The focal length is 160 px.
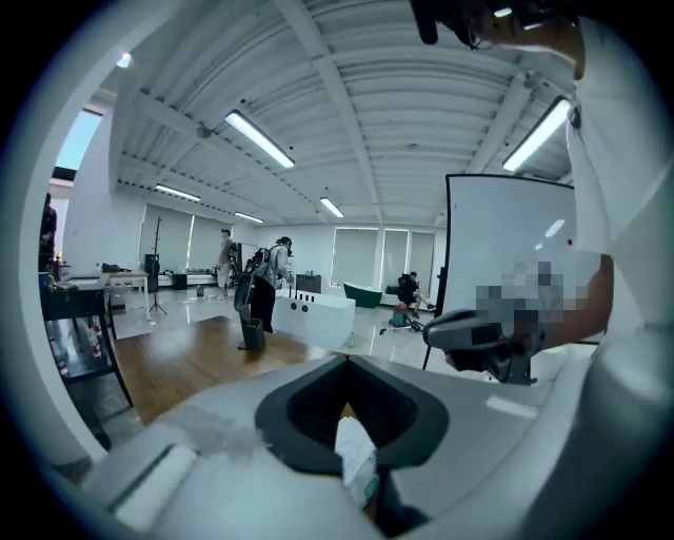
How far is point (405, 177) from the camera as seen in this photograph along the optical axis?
2.548 metres

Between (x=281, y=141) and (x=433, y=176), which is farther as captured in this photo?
(x=433, y=176)

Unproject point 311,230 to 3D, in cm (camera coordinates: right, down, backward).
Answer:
(-94.1, -134.7, -475.9)

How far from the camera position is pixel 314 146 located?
200.0cm

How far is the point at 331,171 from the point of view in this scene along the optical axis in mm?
2643

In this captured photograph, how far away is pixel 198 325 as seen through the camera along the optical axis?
0.611 metres

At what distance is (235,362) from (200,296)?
4.476 metres

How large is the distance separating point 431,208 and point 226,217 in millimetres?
5943

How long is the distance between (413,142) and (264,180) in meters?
2.704

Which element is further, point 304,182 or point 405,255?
point 405,255

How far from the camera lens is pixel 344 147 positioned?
1999mm

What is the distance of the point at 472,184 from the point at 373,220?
396.9cm

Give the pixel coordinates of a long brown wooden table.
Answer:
(190, 364)

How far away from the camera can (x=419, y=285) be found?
448.3cm

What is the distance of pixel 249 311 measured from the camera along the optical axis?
1.893ft

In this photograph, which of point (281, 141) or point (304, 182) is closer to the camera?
point (281, 141)

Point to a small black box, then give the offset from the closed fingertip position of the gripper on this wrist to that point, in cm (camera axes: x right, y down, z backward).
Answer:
[252,334], offset (-34.0, 17.2, -41.5)

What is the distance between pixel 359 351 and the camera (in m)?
2.152

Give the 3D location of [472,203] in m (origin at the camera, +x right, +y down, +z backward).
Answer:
(0.742, -0.405, -0.711)
